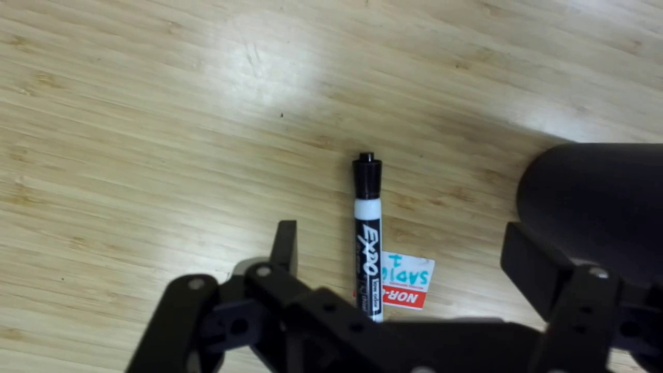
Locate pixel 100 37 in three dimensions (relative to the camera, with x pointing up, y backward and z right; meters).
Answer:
(0.087, -0.220, -0.133)

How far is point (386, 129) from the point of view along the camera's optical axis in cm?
24.3

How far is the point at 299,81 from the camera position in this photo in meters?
0.233

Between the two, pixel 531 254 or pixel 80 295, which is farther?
pixel 80 295

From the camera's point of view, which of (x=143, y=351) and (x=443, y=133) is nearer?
(x=143, y=351)

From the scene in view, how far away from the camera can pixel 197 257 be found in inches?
9.91

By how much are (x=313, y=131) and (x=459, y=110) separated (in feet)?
0.310

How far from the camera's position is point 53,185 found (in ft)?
0.772

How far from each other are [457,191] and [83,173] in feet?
0.786

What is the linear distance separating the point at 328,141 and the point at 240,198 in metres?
0.068

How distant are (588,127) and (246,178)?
228 mm

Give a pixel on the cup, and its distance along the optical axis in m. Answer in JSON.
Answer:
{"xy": [595, 202], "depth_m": 0.193}

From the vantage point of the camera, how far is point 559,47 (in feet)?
0.791

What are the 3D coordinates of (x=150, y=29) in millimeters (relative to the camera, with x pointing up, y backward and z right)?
(92, -221, -105)

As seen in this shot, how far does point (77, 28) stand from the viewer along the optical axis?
218 mm

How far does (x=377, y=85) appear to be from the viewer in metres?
0.237

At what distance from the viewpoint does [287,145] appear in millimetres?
241

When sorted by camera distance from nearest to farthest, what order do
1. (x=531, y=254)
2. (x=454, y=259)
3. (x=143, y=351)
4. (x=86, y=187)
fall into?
(x=143, y=351), (x=531, y=254), (x=86, y=187), (x=454, y=259)

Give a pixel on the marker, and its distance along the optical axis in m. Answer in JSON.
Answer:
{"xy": [368, 238], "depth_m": 0.239}
